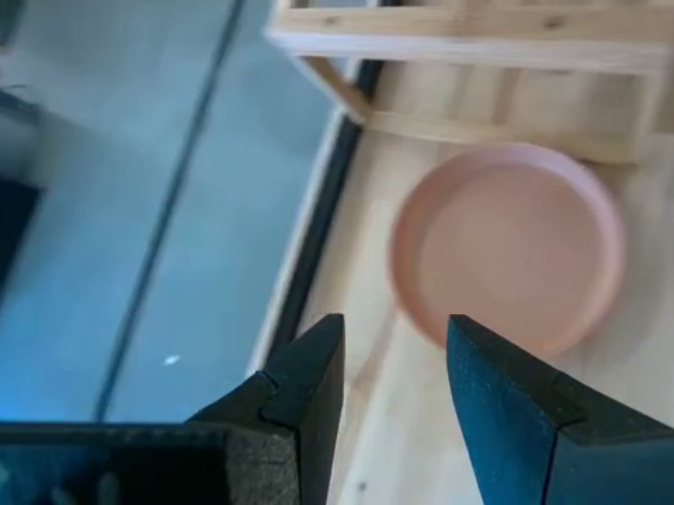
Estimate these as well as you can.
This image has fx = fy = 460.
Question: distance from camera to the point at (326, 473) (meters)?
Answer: Maybe 0.083 m.

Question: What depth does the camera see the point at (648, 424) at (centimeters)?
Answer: 5.8 cm from the camera.

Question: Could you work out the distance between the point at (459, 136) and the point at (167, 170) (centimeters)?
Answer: I get 172.3 cm.

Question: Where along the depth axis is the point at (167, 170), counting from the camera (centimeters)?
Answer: Maybe 191.8 cm.

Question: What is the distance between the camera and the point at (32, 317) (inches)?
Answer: Roughly 86.1 in.

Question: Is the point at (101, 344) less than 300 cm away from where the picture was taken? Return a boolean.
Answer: true

